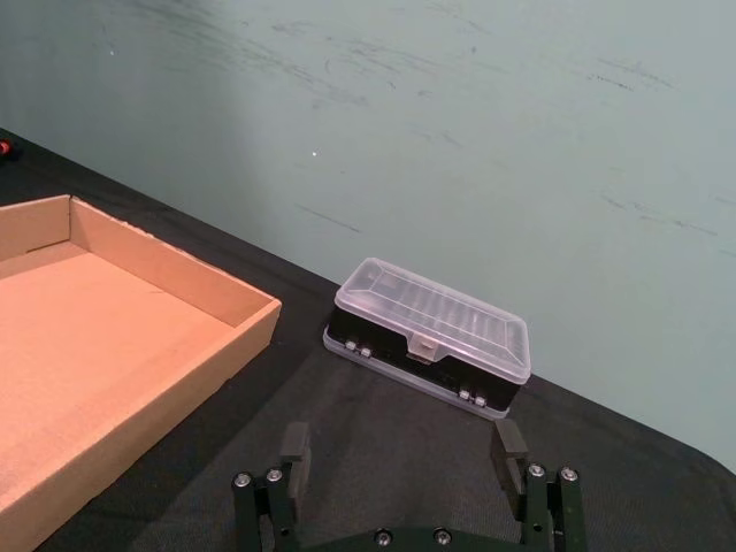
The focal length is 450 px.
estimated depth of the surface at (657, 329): 61.1 centimetres
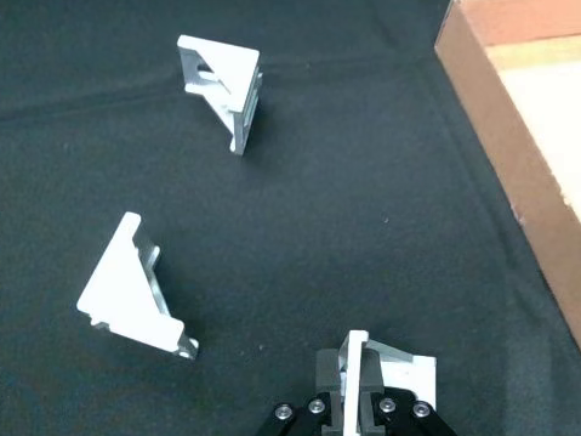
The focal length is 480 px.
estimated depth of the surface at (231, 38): 27.7 centimetres
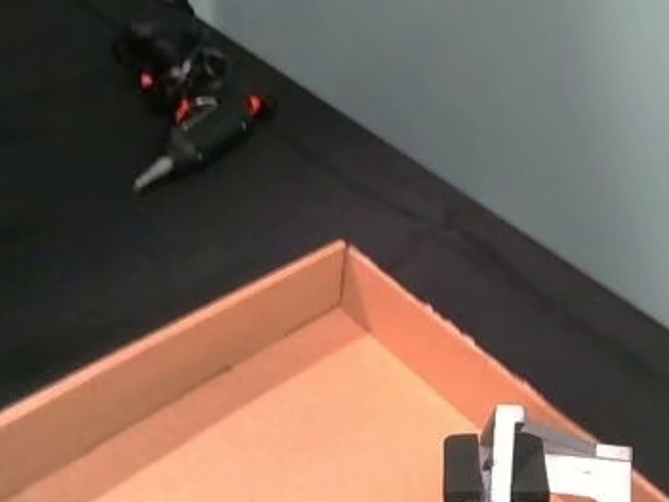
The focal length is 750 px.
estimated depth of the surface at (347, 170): 47.6 centimetres
